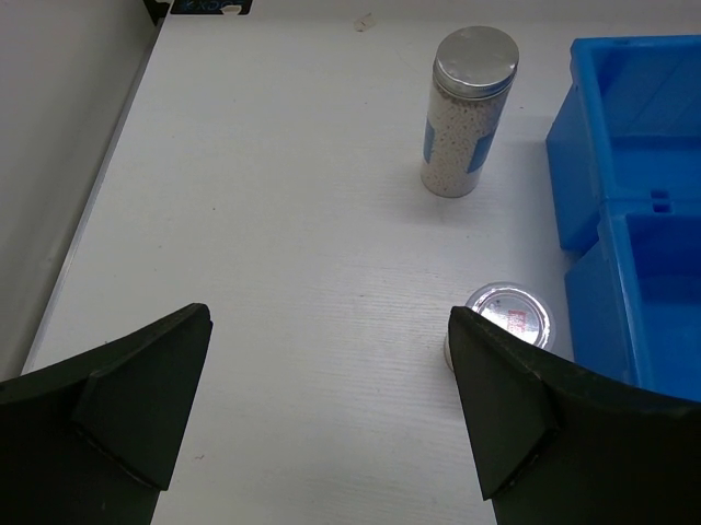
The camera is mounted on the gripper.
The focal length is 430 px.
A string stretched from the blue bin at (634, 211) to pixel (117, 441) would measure 322 mm.
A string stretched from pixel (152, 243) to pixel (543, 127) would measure 425 mm.
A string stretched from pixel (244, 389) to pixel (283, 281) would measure 104 mm.
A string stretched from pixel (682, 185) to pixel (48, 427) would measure 516 mm.
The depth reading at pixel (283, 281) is 412 mm.
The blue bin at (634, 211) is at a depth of 287 mm.
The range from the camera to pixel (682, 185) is 408 mm.
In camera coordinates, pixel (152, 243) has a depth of 441 mm.
